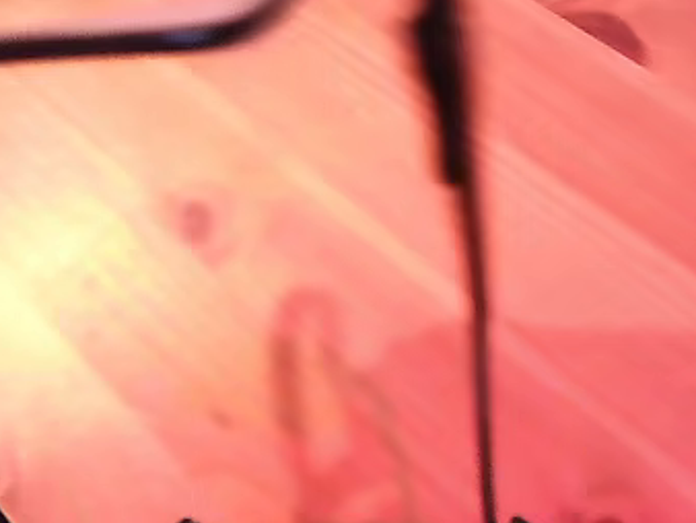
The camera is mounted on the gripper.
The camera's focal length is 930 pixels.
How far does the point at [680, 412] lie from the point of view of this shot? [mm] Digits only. 244
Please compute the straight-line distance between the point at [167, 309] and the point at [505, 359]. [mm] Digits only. 104
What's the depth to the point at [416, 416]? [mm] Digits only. 256
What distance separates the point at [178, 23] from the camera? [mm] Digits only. 343
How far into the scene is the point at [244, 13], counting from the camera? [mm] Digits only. 340
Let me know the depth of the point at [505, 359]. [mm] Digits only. 260
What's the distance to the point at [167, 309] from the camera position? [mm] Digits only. 286
